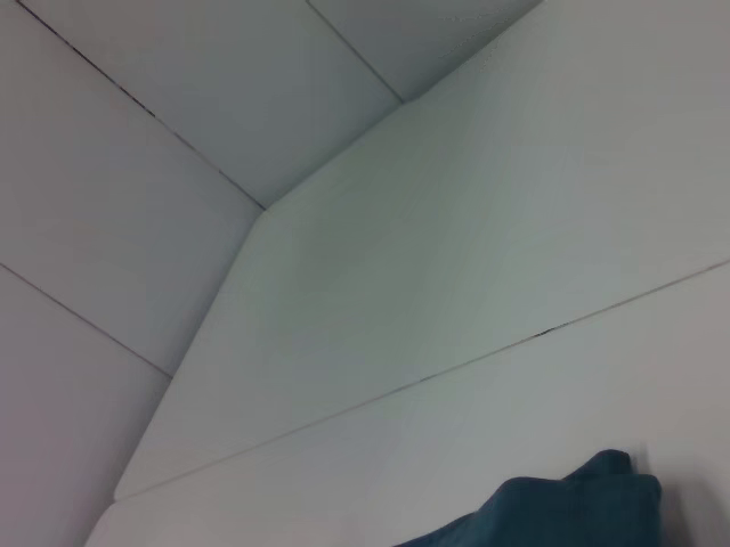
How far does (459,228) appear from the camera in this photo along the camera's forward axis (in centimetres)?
65.7

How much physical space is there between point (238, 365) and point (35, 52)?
0.63 meters

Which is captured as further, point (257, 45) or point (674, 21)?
point (257, 45)

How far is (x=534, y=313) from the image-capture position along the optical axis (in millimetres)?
487

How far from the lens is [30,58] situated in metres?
1.09

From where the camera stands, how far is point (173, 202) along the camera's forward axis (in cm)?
119.2

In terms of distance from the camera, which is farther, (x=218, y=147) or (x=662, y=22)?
(x=218, y=147)

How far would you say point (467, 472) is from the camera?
0.44m

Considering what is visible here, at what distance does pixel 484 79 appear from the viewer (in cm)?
86.2

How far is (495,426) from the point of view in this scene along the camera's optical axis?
0.44m

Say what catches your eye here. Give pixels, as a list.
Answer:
- shirt [548, 513]

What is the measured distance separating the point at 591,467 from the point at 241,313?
2.392 feet

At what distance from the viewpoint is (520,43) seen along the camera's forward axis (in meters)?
0.84

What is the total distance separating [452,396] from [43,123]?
871 millimetres

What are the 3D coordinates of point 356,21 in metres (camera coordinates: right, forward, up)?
(-0.021, 0.973, 0.357)

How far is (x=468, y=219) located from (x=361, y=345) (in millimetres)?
157

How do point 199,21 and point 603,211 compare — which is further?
point 199,21

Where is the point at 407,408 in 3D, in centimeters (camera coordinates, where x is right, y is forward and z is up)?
(2.8, 53.0, -10.2)
